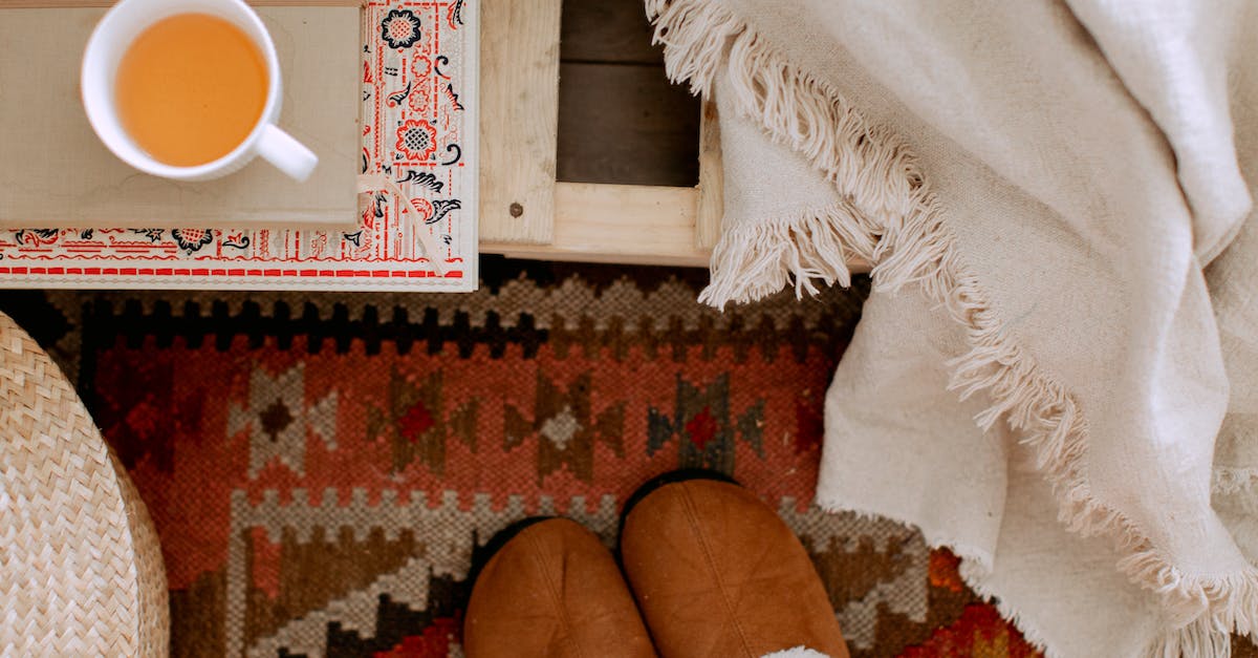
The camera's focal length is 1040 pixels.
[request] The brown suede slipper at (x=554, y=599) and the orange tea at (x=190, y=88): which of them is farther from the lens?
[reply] The brown suede slipper.
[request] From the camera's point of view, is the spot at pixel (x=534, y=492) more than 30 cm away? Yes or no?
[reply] Yes.
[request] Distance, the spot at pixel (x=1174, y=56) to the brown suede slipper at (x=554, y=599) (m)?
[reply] 0.451 m.
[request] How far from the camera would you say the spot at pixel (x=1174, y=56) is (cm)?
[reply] 41.4 cm.
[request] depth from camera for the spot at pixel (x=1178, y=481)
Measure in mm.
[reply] 470 mm.
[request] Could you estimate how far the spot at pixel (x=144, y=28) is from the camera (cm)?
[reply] 43.8 cm.
